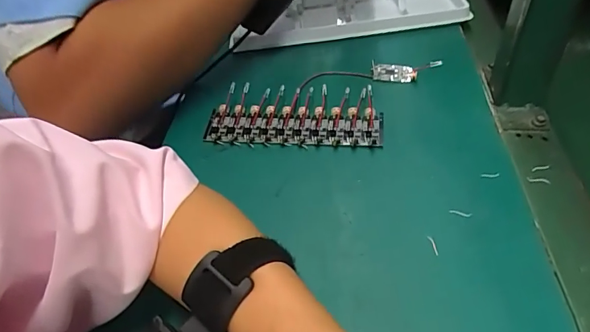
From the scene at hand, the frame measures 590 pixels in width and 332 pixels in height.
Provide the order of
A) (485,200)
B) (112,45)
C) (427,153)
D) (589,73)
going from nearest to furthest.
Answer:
1. (485,200)
2. (427,153)
3. (589,73)
4. (112,45)

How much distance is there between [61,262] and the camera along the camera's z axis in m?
0.214

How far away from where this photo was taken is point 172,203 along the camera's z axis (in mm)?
256

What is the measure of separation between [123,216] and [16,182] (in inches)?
2.13

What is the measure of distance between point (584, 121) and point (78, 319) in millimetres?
441

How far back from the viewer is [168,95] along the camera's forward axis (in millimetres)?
569

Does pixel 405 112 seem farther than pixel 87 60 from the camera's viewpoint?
No

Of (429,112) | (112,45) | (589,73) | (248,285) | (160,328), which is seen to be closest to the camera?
(248,285)

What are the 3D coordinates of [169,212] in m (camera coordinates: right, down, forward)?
(-0.073, 0.027, 0.253)

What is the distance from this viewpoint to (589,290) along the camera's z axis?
10.84 inches

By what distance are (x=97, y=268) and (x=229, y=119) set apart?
222 mm

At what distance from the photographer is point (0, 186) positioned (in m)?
0.197

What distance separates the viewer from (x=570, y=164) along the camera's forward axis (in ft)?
1.165

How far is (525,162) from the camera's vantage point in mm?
358

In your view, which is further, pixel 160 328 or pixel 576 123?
pixel 576 123

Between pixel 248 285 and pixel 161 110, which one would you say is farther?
pixel 161 110

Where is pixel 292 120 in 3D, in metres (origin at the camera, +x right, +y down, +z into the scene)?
(-0.002, -0.042, 0.407)

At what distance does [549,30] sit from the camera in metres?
0.357

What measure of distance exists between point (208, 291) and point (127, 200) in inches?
2.71

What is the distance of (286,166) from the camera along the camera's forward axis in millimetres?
375

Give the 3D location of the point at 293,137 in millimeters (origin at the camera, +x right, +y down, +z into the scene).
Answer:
(-2, -26, 395)

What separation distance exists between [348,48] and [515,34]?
199mm

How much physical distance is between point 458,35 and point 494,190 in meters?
0.245
